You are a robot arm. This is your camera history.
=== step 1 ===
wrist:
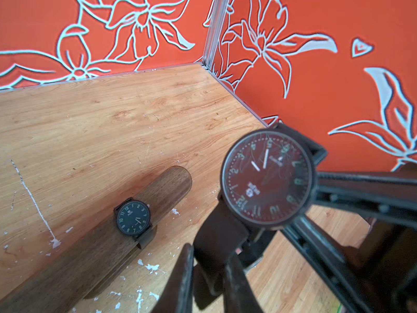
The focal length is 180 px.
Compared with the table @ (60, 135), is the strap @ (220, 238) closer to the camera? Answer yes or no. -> Yes.
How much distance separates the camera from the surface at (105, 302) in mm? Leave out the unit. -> 223
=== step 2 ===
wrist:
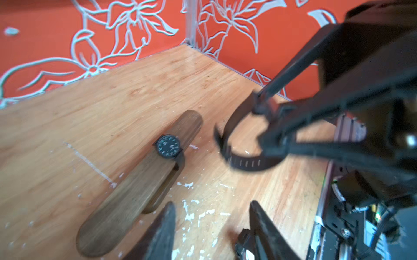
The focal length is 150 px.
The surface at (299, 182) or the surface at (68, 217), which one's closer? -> surface at (68, 217)
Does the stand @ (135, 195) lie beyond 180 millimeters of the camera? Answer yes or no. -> Yes.
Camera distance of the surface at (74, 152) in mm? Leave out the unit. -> 307
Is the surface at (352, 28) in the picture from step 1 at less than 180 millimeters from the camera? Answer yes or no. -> No.
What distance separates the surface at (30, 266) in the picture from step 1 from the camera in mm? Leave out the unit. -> 233
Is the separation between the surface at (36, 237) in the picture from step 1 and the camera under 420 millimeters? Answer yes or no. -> Yes.
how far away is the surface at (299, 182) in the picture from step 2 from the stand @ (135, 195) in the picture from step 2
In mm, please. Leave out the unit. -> 358
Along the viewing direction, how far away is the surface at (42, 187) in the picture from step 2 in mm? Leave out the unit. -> 253
